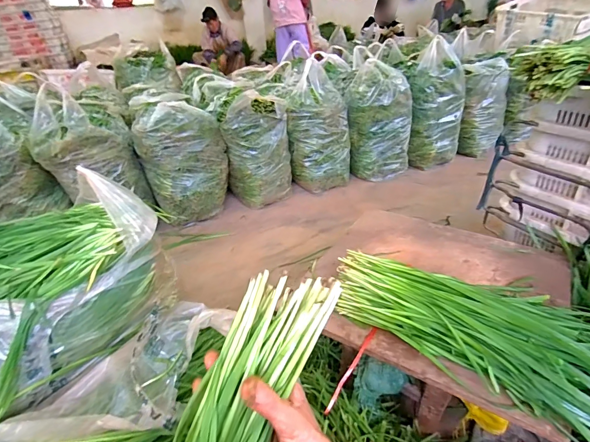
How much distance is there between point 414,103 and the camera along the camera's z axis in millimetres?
1743

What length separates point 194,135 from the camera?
142.7cm

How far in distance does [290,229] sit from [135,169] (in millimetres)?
680

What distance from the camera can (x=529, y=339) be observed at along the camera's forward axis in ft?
1.530

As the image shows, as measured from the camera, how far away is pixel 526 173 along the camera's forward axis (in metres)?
0.856

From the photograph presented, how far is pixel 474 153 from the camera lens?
6.536ft

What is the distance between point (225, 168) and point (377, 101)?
2.540ft

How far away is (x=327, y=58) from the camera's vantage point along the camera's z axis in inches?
77.24

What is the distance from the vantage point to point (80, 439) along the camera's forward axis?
0.529 m

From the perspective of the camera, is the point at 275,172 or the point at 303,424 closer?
the point at 303,424

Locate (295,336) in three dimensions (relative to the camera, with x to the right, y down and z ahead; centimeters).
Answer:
(0.0, 10.3, 30.7)

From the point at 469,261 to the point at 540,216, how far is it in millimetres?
295

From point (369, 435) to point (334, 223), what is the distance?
93.5 cm

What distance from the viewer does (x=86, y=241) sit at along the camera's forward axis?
61.5 centimetres

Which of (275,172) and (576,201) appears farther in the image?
(275,172)

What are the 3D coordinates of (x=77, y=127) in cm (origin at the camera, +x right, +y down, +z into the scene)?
(-79.5, -34.3, 126.3)

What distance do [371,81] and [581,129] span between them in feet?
3.386

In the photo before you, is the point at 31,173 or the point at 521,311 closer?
the point at 521,311

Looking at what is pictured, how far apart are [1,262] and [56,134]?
803 millimetres

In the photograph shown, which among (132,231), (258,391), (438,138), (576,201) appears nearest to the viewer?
(258,391)

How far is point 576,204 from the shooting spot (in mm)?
758

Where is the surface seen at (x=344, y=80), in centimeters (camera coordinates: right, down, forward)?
(24.4, -70.1, 172.2)

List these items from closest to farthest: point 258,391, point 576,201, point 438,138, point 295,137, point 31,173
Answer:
point 258,391 < point 576,201 < point 31,173 < point 295,137 < point 438,138
